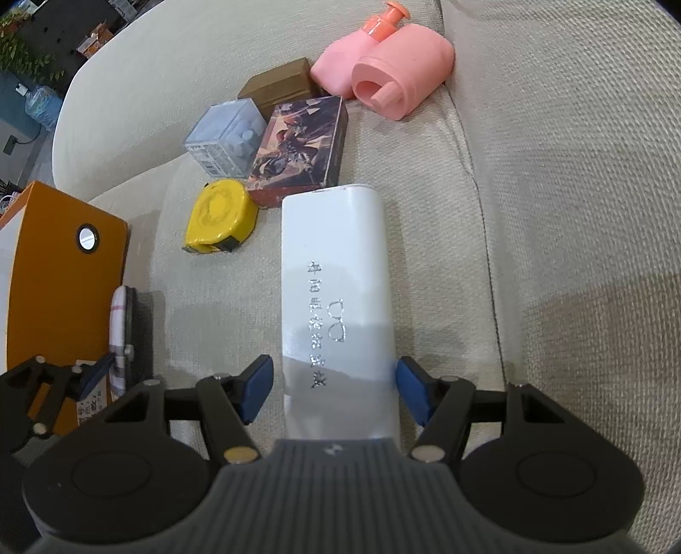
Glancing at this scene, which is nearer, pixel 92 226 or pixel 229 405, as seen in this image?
pixel 229 405

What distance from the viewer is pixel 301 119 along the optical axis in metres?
0.21

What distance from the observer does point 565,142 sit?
0.319 ft

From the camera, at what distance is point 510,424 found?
61mm

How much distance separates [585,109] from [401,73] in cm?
13.5

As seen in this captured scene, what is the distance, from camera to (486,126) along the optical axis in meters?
0.16

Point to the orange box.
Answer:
(64, 277)

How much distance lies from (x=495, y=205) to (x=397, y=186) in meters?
0.06

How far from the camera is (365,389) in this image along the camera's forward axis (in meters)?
0.12

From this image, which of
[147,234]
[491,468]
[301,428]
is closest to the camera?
[491,468]

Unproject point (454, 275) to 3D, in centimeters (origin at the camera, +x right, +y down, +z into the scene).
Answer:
(6.2, -0.7, 16.5)

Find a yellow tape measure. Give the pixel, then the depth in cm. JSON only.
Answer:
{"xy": [221, 220], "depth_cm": 20.0}

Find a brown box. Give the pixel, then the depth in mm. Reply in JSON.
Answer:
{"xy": [279, 83], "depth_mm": 222}

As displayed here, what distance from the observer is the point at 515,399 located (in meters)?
0.07

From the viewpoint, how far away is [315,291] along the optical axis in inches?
5.41

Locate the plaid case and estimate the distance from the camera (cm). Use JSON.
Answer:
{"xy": [120, 324], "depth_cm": 18.4}

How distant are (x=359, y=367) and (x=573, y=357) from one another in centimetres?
9.4

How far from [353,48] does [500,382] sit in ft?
0.85

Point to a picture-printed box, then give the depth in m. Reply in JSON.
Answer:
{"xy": [298, 145], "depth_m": 0.201}

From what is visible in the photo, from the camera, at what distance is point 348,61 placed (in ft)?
0.68

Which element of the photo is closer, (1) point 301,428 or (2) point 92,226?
(1) point 301,428

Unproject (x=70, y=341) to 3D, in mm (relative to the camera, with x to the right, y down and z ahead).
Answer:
(-219, 44, 184)

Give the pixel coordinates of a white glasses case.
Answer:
(336, 264)
